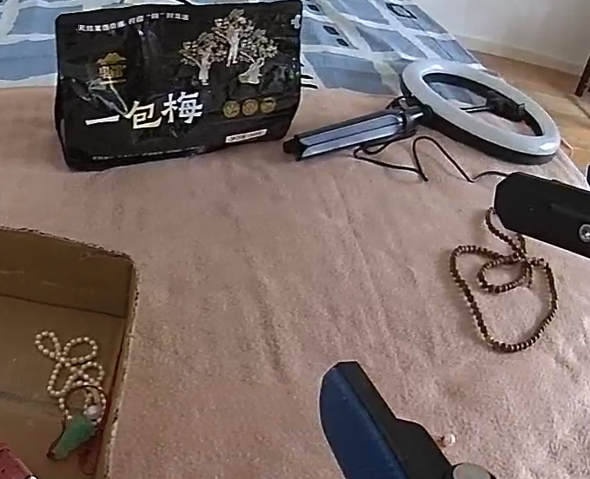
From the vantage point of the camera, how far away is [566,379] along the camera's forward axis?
41.2 cm

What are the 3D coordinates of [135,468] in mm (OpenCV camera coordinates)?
(-87, 135, 283)

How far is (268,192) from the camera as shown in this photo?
0.496m

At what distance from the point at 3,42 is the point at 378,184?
1.804ft

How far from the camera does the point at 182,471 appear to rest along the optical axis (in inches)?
11.41

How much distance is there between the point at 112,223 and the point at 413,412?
0.912ft

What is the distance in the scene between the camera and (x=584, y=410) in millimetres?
393

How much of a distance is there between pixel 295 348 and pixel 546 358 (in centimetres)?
22.9

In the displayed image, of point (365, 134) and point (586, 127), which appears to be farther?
point (586, 127)

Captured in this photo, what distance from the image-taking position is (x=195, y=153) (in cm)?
51.2

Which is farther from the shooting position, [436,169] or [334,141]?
[436,169]

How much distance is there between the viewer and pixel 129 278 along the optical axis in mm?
319

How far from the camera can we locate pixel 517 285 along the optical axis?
0.479m

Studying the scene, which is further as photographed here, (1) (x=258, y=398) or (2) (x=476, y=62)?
(2) (x=476, y=62)

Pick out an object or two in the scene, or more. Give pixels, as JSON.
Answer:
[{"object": "pearl necklace", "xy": [72, 364]}, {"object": "cardboard box", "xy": [120, 338]}]

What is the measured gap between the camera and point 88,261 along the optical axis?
1.036 ft

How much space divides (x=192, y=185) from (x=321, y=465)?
0.906 feet

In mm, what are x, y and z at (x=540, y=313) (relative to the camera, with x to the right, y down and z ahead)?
(235, 68, 464)
